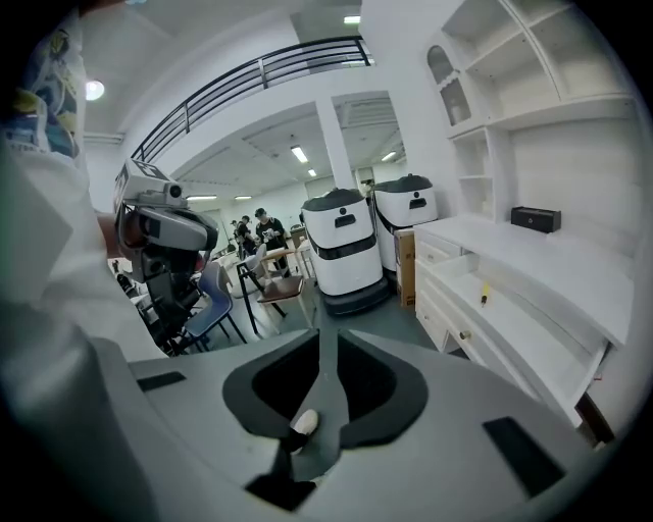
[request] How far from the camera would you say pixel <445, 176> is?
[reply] Roughly 1.06 meters from the viewpoint.
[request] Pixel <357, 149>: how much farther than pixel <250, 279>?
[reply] The gap is 2.66 meters.
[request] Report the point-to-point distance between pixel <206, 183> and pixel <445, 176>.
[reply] About 5.10 meters.
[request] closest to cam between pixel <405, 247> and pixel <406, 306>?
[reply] Going with pixel <405, 247>.
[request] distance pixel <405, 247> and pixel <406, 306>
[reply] Just about 0.57 meters.
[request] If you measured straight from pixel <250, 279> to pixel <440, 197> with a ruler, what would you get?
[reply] That's roughly 2.02 meters.
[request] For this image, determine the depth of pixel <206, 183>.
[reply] Looks like 3.34 meters.
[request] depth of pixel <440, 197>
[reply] Looks like 1.23 meters.
